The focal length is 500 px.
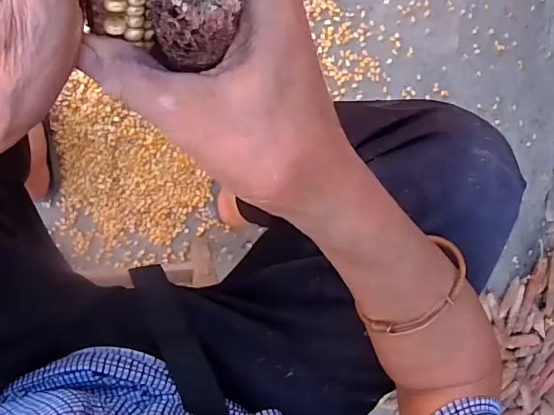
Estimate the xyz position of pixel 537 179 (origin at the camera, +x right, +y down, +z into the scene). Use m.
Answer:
(0.531, -0.031, 0.913)

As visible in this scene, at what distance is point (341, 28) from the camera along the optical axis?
2.459 ft

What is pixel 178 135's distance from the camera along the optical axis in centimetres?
18.0

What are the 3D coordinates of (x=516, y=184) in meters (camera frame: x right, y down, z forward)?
(0.179, -0.009, 0.341)

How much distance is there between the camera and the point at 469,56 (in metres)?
0.82

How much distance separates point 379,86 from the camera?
0.79 meters

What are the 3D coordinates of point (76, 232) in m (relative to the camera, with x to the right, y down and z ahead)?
(-0.311, 0.044, 0.745)

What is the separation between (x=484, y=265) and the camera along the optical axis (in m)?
0.35

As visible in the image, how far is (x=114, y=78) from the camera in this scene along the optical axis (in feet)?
0.57

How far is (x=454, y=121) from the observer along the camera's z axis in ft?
1.15

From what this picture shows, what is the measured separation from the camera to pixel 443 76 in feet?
2.68

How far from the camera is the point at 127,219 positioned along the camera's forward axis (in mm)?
759
